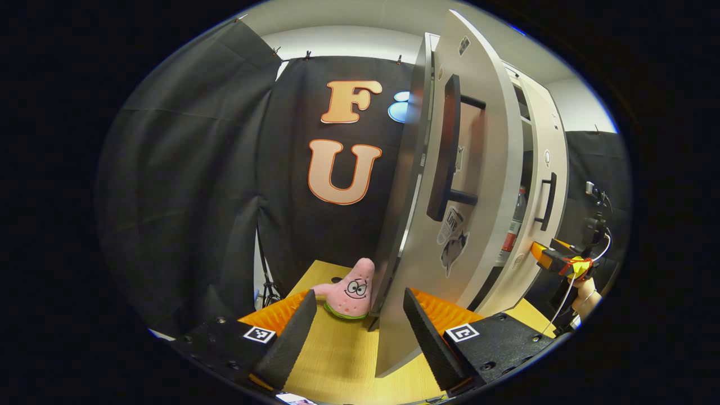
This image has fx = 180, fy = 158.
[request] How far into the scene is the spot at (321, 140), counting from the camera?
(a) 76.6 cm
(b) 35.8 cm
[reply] (a)
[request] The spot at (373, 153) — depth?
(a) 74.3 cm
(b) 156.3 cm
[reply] (a)
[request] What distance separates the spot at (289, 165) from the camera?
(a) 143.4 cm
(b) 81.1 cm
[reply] (b)
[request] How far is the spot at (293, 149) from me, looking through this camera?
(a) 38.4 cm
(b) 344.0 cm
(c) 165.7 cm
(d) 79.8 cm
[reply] (d)
